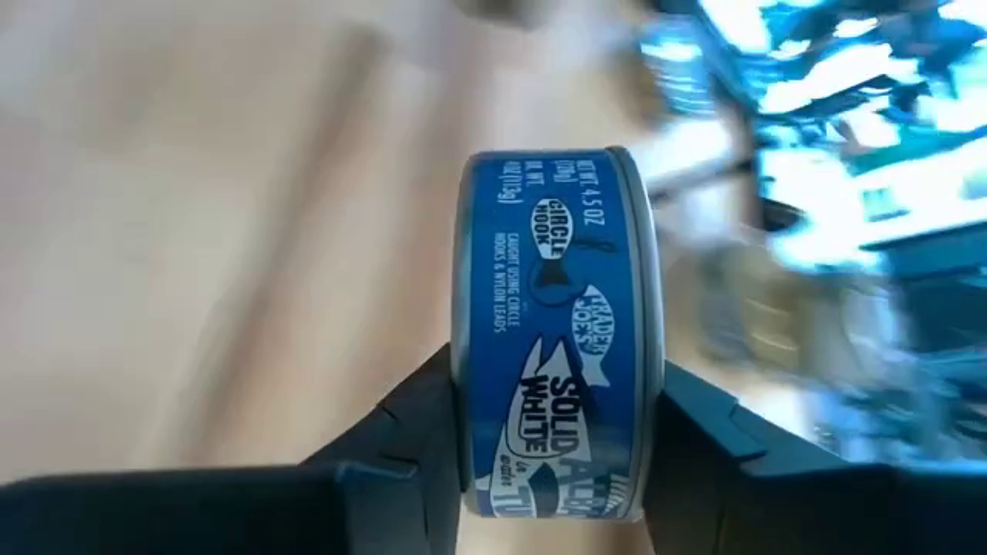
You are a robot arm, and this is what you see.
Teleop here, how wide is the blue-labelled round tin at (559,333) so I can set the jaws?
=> 3.5 cm
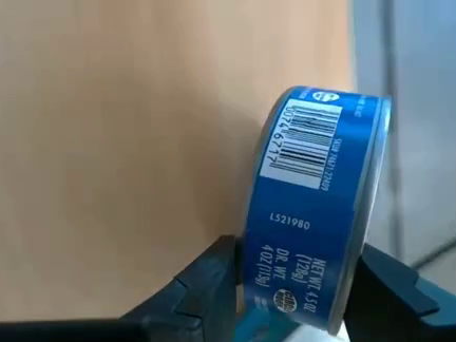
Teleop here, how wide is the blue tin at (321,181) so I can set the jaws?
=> 2.9 cm
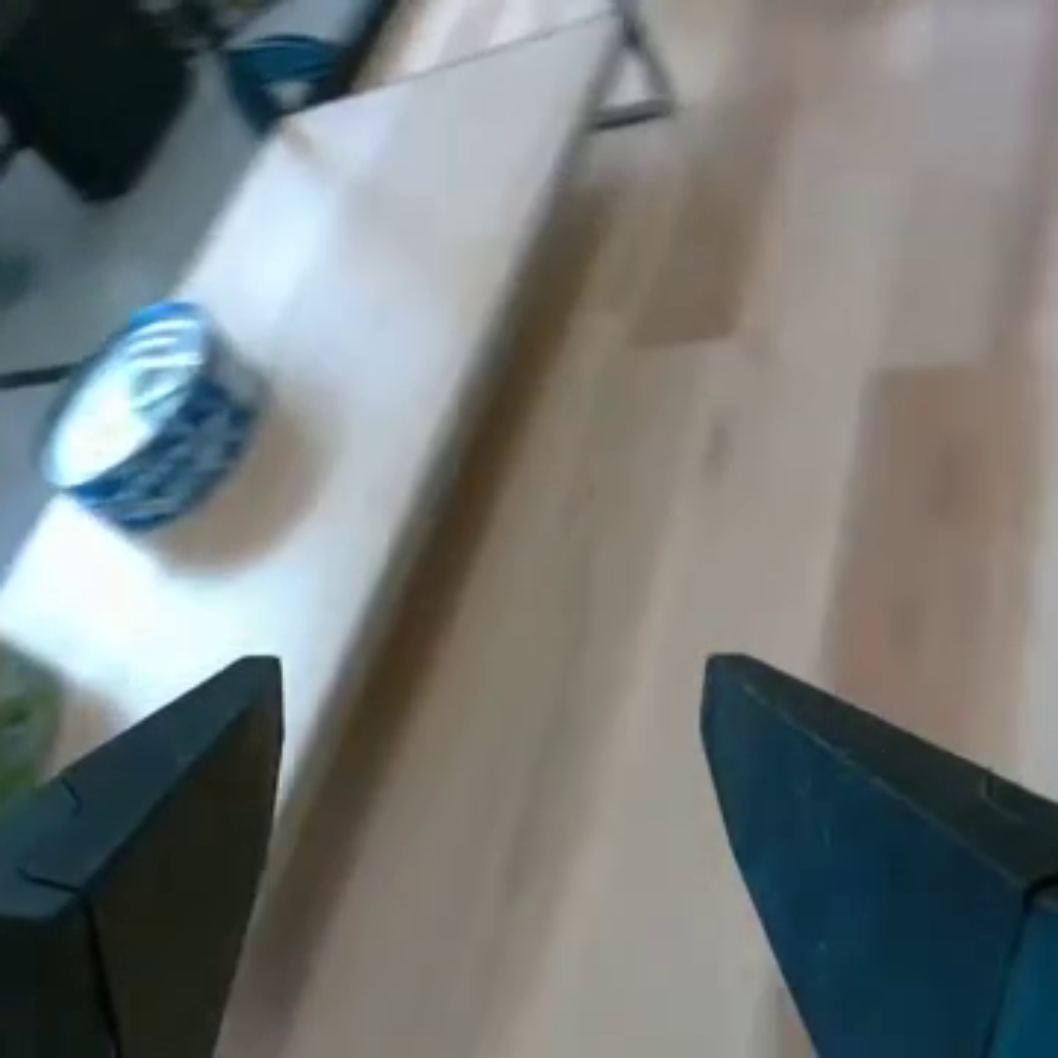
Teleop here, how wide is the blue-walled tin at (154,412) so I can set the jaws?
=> 7.8 cm
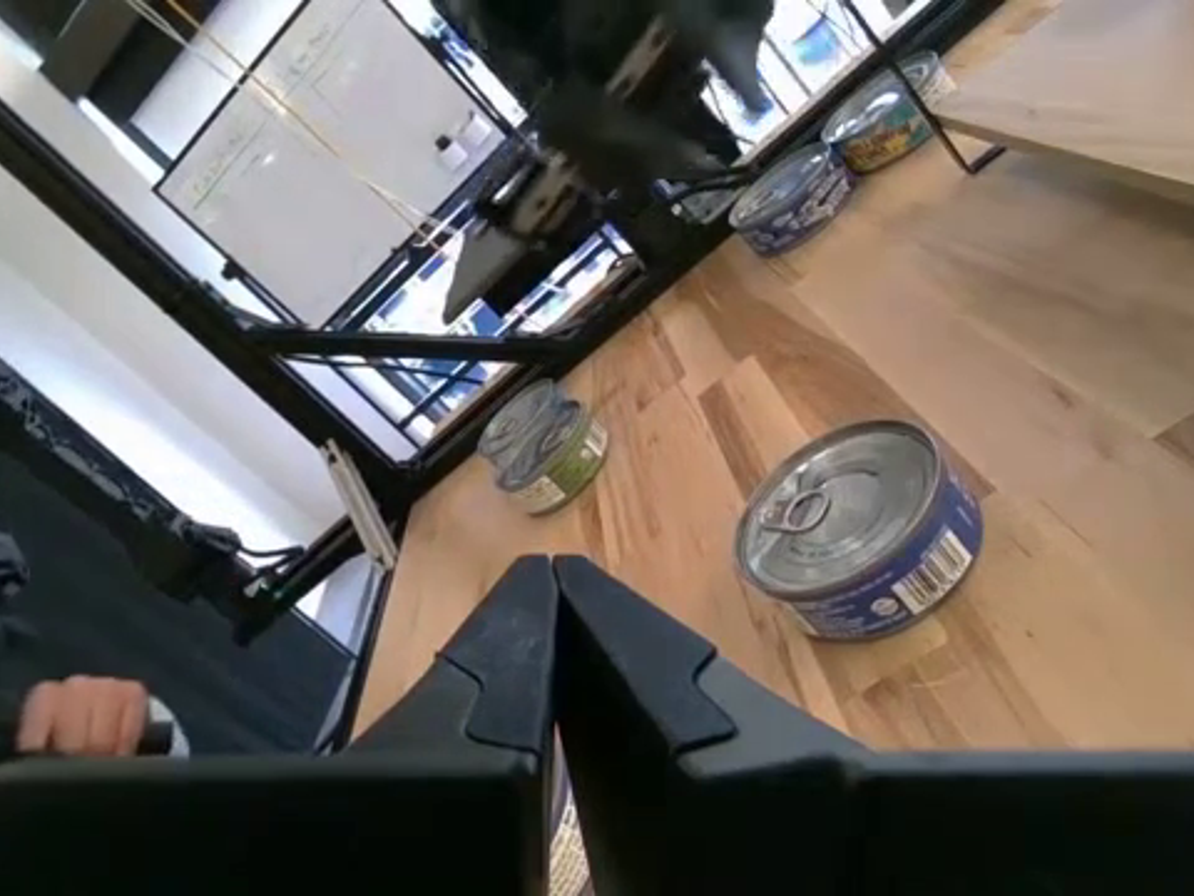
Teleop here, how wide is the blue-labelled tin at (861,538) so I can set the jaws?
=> 8.0 cm
